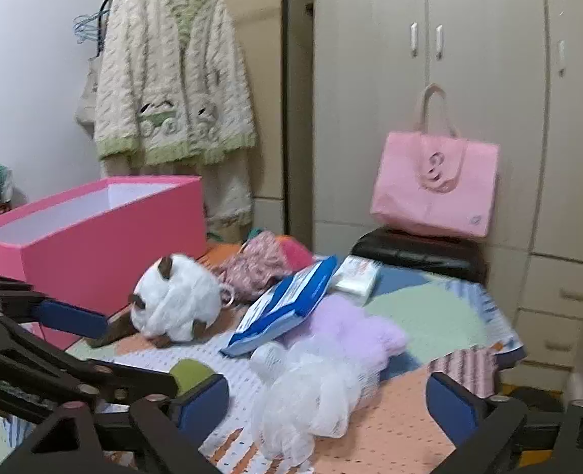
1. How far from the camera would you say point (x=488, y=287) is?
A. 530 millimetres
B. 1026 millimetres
B.
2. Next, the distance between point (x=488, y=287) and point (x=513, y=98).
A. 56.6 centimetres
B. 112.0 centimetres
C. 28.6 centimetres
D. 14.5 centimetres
A.
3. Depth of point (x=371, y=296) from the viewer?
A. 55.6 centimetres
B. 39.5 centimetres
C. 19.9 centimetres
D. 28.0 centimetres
B.
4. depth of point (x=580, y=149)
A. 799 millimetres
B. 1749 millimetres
A.
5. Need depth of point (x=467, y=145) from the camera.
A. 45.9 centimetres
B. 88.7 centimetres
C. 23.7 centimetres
B.
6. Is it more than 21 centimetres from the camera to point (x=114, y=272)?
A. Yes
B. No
A.
